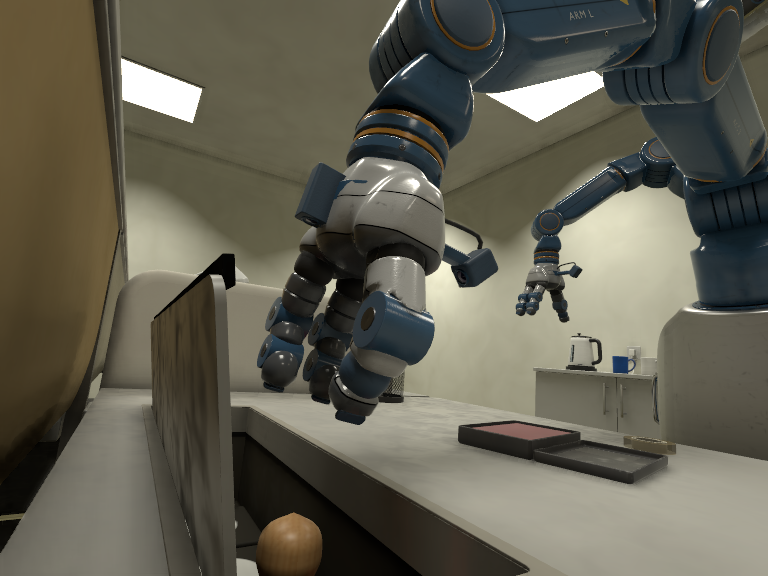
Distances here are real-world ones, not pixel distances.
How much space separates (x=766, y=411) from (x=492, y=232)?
11.148 ft

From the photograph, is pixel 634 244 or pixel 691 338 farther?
pixel 634 244

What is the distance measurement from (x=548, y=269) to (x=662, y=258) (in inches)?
80.89

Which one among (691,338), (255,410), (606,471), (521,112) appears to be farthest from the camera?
(521,112)

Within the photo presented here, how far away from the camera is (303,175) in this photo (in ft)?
14.46

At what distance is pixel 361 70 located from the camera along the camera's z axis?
2.72 m

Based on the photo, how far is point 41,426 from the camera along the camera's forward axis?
1.081 ft

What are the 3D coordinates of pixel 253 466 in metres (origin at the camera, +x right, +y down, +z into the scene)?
(-0.143, 0.196, 0.449)

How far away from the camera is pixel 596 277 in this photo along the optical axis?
2.89 m

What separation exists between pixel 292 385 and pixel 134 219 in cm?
374.3

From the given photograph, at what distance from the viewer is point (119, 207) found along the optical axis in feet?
1.63

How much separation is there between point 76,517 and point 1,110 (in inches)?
5.83

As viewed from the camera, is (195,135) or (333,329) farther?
(195,135)

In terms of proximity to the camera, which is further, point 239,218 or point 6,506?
point 239,218

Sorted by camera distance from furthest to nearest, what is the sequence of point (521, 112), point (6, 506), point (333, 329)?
point (521, 112) → point (6, 506) → point (333, 329)

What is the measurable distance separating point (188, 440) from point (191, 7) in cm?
291.0

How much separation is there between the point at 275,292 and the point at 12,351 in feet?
1.79

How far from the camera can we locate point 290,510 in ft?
1.12

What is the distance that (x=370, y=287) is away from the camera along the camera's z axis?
0.605ft

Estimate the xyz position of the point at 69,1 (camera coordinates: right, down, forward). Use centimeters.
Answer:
(-12.1, -11.0, 15.8)

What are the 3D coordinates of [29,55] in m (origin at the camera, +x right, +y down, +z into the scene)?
(-0.110, -0.072, 0.127)

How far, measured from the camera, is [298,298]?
0.25 m

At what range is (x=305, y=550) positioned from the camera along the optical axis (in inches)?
7.45
